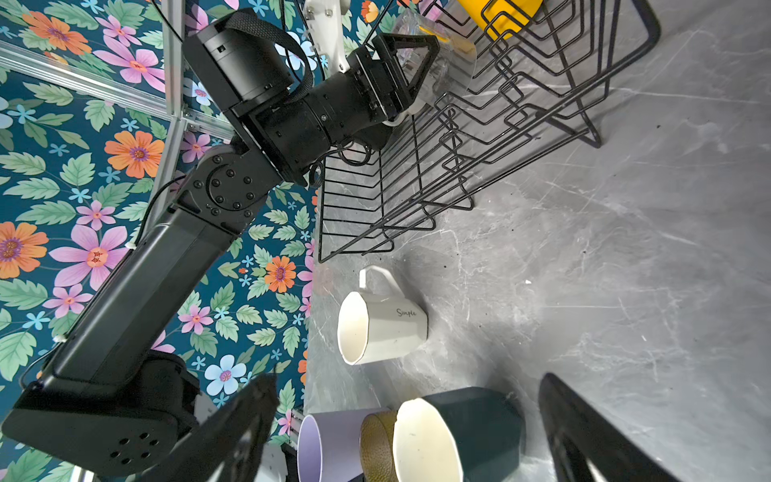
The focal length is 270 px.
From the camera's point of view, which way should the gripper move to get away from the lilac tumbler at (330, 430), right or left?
Right.

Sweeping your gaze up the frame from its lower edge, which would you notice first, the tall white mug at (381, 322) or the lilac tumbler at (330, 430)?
The lilac tumbler.

